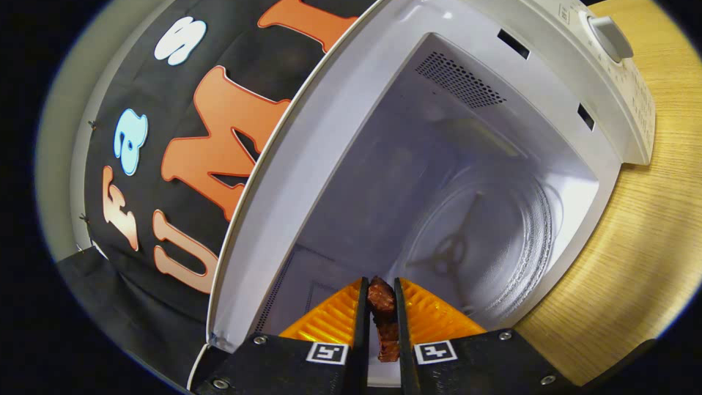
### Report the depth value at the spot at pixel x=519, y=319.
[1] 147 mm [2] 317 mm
1

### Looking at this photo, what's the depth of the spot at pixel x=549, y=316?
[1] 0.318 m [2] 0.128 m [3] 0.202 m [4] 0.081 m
2

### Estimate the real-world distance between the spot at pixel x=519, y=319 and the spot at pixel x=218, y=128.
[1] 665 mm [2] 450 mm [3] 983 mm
1

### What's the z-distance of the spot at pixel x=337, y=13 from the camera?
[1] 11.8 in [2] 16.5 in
2

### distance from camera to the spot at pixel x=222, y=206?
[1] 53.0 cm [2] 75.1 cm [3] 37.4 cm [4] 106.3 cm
1

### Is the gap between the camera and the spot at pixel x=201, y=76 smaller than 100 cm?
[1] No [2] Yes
2

